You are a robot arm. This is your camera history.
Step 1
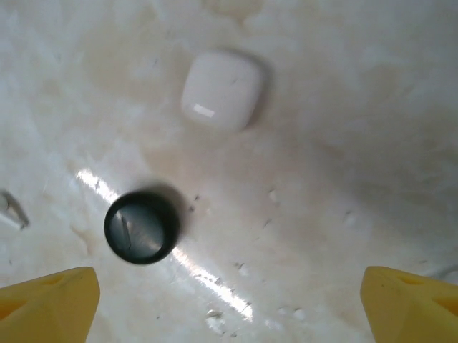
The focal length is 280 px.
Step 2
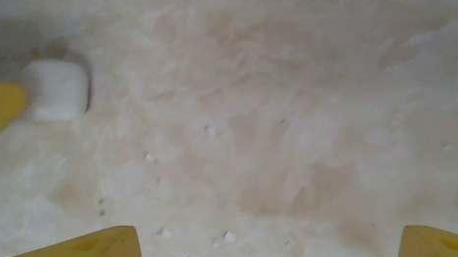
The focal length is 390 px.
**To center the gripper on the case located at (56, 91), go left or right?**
left

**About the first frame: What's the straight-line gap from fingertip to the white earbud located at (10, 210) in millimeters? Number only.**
201

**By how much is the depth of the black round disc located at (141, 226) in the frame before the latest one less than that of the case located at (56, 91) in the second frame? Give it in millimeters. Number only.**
109

